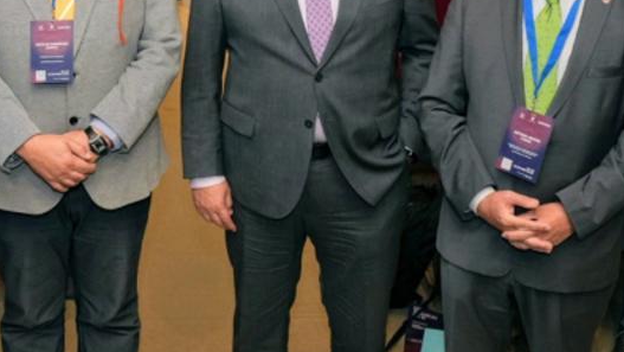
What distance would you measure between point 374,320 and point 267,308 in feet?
0.78

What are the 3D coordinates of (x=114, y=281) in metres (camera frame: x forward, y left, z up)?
(2.74, 0.43, -0.23)

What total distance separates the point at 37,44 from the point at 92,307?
2.05ft

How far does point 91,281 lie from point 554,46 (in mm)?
1094

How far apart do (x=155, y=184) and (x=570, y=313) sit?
89 centimetres

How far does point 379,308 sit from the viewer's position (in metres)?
2.82

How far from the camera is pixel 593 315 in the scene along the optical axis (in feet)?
8.55

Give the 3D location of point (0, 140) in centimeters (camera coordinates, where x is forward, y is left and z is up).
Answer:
(247, 62, 7)

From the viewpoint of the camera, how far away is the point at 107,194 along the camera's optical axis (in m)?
2.62

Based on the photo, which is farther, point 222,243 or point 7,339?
point 222,243

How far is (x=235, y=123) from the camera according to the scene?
8.80 ft

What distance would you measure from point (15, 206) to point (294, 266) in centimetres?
64

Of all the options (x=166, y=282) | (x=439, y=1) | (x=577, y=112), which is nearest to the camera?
(x=577, y=112)

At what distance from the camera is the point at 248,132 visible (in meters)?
2.66

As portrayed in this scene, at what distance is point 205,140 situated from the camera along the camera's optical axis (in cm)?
270

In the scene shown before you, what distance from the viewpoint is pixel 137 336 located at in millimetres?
2822

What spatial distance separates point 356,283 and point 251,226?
0.26 m

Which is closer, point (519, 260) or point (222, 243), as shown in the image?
point (519, 260)

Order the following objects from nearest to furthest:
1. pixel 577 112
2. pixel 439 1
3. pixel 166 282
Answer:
pixel 577 112, pixel 166 282, pixel 439 1

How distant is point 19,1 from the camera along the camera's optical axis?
2.50 meters

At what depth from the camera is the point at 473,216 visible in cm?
257

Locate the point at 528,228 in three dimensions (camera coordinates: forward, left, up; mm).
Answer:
(2429, -405, -97)

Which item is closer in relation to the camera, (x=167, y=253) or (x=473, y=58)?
(x=473, y=58)
